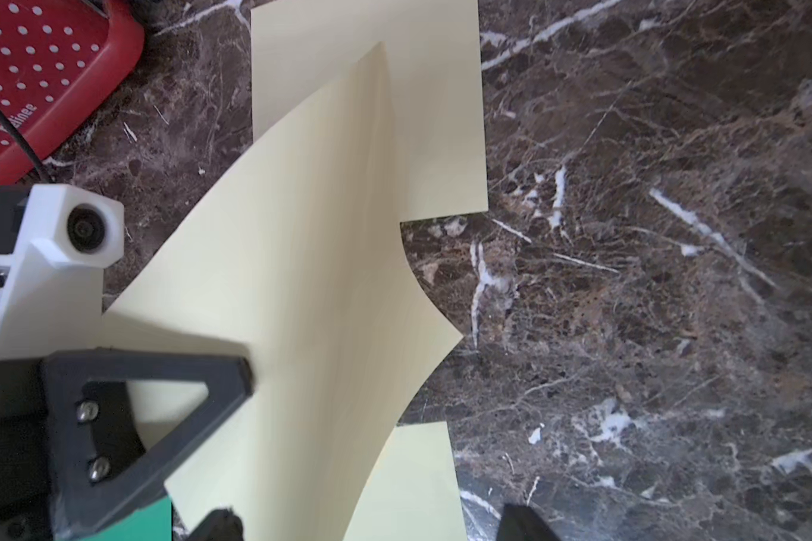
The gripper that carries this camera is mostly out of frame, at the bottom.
Question: Which side of the fingers is the sheet @ column 278, row 279 on, and how far over (centimeters)? Answer in JSON. Count left as positive.
Answer: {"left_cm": 4}

Question: Quick check: fingertips to the sheet @ column 278, row 279, along the approach axis, how far (centimeters)? Answer in JSON.
Answer: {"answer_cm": 8}

